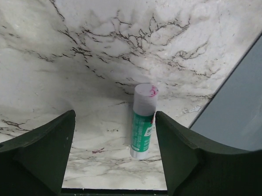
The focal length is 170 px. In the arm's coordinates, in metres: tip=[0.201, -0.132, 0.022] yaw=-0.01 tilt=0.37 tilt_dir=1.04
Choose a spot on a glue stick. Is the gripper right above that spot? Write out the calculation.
Glue stick: at (143, 121)
Where the gripper would land: (113, 106)
Offset right in the picture ~ 0.023 m
Offset up in the picture ~ -0.006 m
Picture right, in the arm's axes = (cos(yaw), sin(yaw)) = (cos(-0.01), sin(-0.01)) = (1.000, -0.010)
Picture up, in the arm's axes = (-sin(yaw), cos(yaw)) = (0.010, 1.000)
Move = offset right * picture right + offset up * picture up = 0.023 * (1.000, -0.010) + (-0.006) * (0.010, 1.000) = (0.023, -0.006) m
Target = tip + move = (0.201, -0.132) + (0.023, -0.006) = (0.224, -0.138) m
Length of the move = sqrt(0.023**2 + (-0.006)**2) = 0.024 m
Lined up (within 0.02 m)? 0.024 >= 0.02, so no
